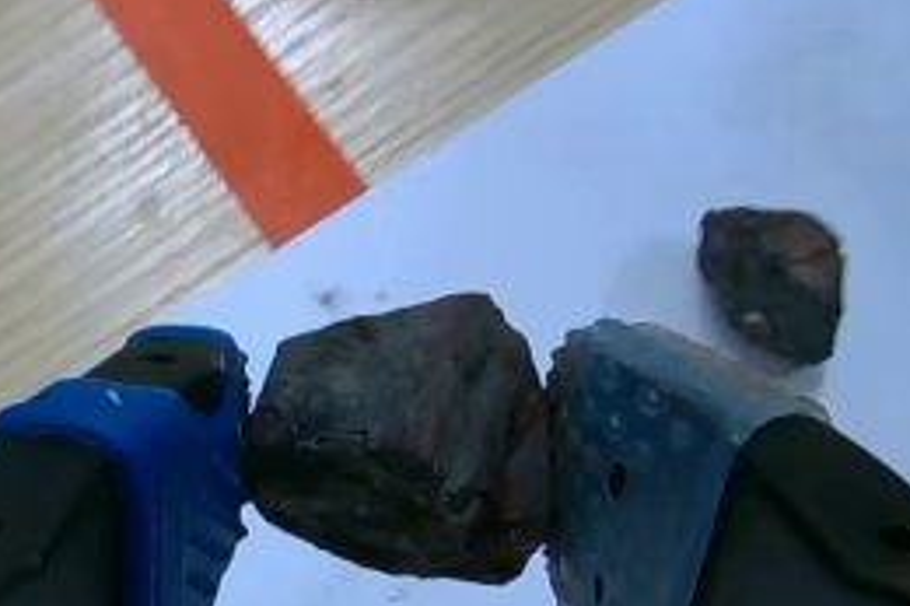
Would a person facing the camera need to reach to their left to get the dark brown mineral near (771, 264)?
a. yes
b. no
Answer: a. yes
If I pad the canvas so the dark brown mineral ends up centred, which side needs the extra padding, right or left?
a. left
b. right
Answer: b. right
